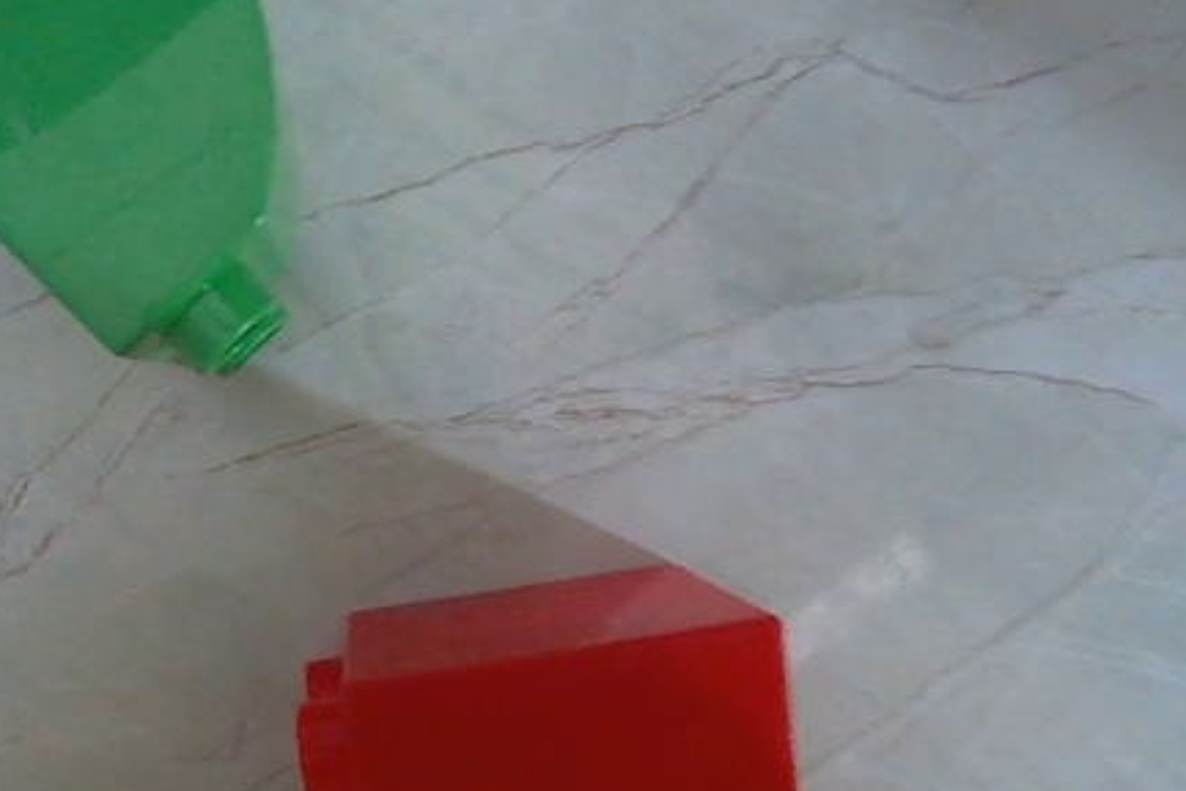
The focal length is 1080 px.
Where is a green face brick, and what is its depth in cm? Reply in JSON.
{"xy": [80, 83], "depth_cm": 8.1}
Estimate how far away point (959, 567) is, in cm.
12.8
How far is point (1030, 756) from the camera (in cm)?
13.2
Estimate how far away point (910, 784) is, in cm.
13.0
